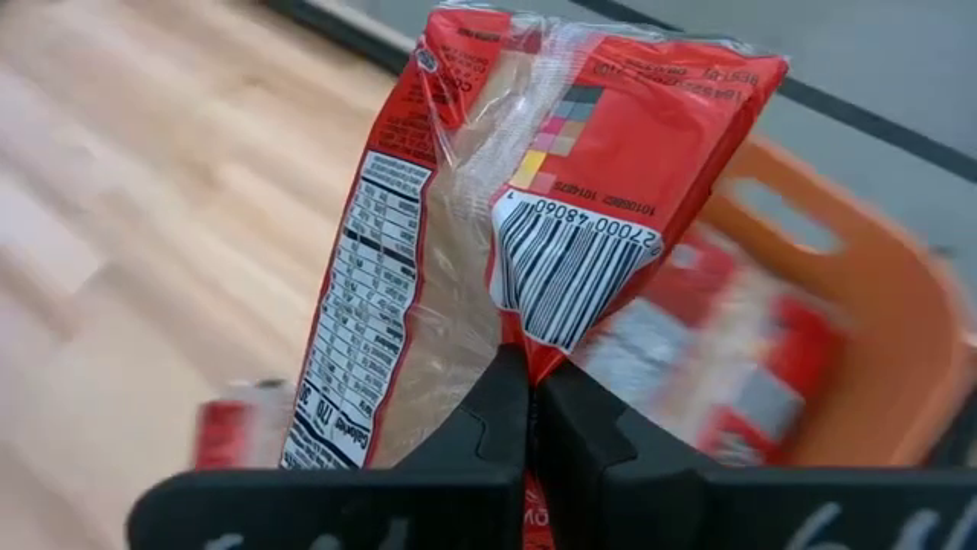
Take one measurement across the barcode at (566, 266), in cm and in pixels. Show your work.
Real span: about 2.9 cm
Edges: (544, 342), (583, 209)
Apparent span = sqrt((583 - 544)^2 + (342 - 209)^2) = 139 px
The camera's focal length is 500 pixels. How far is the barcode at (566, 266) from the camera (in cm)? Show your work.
Distance = focal length * real span / apparent span = 500 * 2.9 / 139 = 10.4 cm
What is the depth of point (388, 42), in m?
0.426
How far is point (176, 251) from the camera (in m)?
0.381
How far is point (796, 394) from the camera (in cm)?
25.2
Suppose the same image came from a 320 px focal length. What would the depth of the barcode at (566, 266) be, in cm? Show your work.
Distance = focal length * real span / apparent span = 320 * 2.9 / 139 = 6.7 cm
